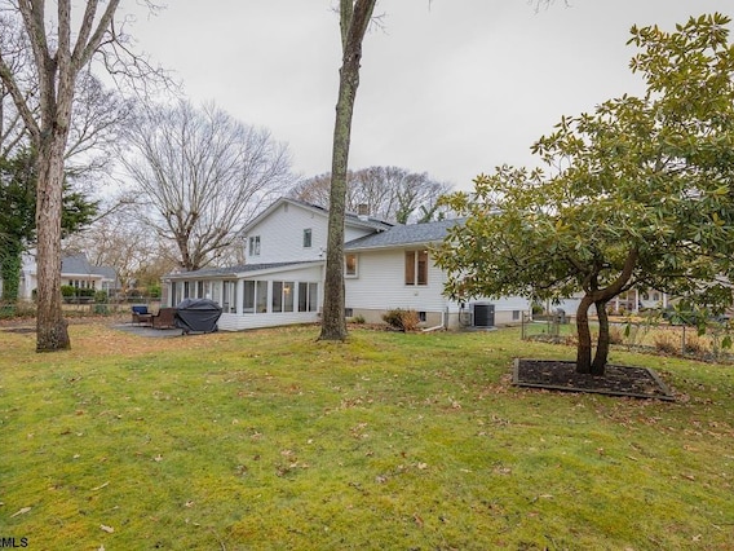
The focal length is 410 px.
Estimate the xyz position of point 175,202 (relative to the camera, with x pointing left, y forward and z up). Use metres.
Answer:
(12.71, 27.15, 4.85)

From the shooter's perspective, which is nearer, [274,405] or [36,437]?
[36,437]

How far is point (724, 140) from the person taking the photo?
17.7ft

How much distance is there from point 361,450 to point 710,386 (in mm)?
6743

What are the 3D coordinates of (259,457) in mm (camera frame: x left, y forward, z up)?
(1029, 3897, -1733)

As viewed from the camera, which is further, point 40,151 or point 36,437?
point 40,151

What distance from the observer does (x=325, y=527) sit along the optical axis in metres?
2.77

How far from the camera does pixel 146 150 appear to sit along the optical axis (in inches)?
1017

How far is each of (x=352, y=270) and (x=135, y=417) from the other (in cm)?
1418

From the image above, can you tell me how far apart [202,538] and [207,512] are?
0.30 metres

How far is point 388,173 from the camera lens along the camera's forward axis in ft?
122

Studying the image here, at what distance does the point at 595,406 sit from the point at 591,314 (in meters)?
18.4

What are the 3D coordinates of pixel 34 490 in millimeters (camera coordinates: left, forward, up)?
(2662, 3296, -1722)

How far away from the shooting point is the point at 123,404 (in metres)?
5.59

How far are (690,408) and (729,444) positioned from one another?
1.46m

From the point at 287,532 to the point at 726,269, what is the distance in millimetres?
6104

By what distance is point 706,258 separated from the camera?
583 cm

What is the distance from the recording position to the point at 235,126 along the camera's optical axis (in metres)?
27.8

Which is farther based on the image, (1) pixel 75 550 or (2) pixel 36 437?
(2) pixel 36 437

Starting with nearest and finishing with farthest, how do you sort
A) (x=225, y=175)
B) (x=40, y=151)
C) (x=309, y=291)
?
(x=40, y=151)
(x=309, y=291)
(x=225, y=175)

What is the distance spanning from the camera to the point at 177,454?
13.0 feet

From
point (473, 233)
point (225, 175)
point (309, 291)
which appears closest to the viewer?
point (473, 233)

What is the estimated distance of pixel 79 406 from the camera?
18.0 feet
